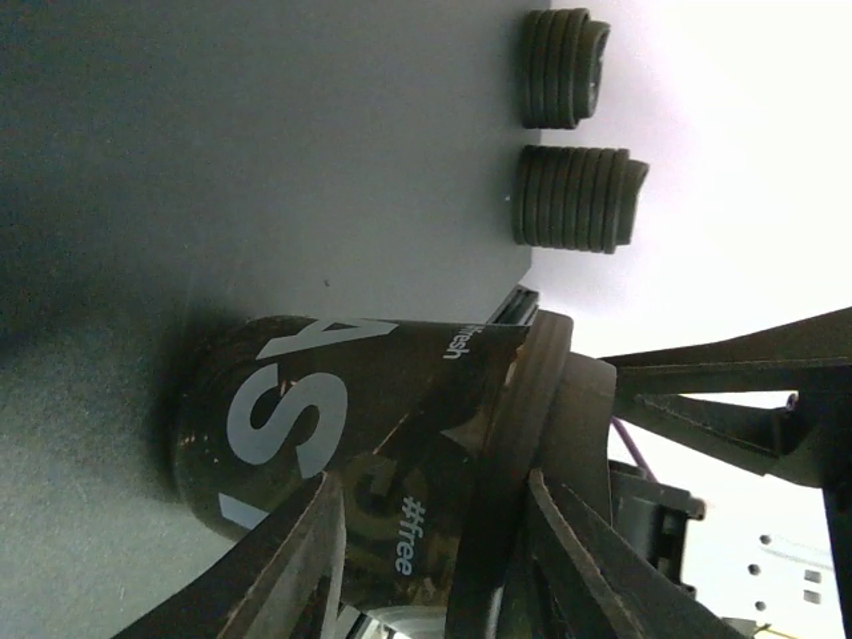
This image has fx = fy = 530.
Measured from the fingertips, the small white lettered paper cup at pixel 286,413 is 4 cm away.
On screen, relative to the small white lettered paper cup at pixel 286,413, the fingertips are lower.
